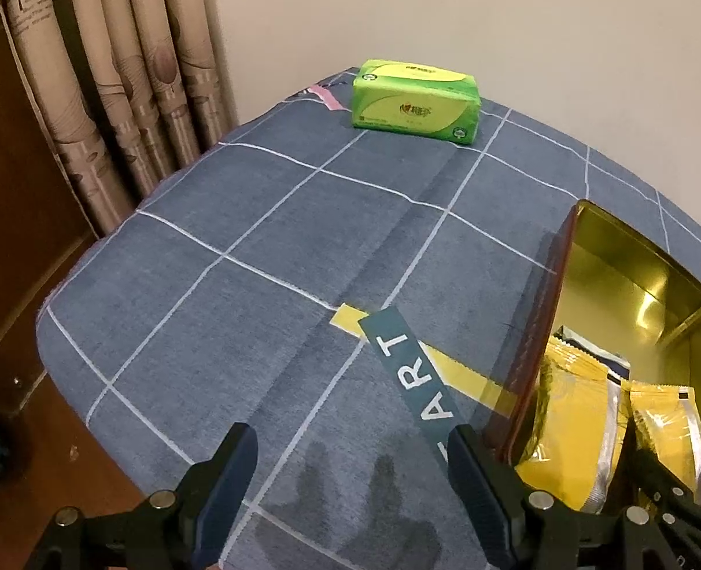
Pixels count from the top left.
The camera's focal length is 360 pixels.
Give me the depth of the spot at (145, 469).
6.2 in
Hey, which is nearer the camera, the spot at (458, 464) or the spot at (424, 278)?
the spot at (458, 464)
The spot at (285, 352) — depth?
8.1 in
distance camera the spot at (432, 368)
7.9 in
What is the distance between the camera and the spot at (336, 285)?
9.2 in
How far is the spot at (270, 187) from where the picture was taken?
11.8 in
